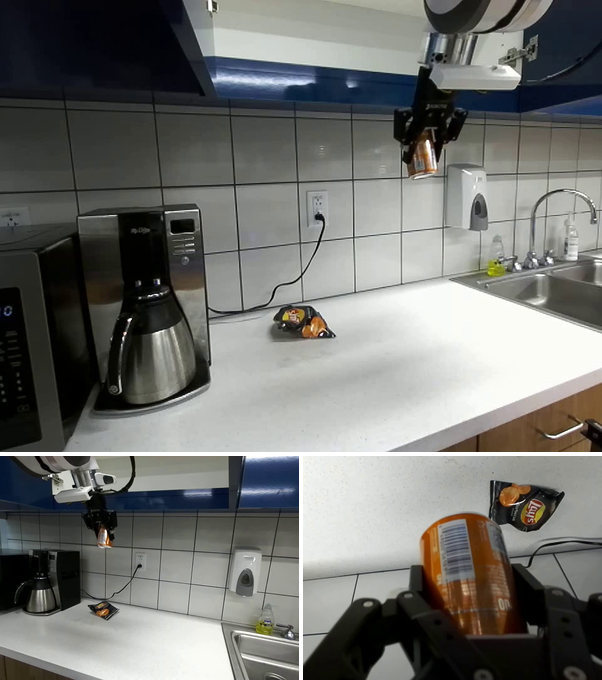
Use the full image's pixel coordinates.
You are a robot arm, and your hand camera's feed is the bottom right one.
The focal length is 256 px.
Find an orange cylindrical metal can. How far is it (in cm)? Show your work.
Pixel: (468, 574)
Edge pixels: (429, 587), (509, 568)
Size in pixels = √((509 - 429)² + (587 - 568)²) = 82 px
Physical size ≈ 4.7 cm
Distance = focal length × physical size / size in pixels = 256 × 4.7 / 82 = 14.7 cm
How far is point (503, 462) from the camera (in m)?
0.57
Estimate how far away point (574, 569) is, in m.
0.72
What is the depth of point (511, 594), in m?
0.13
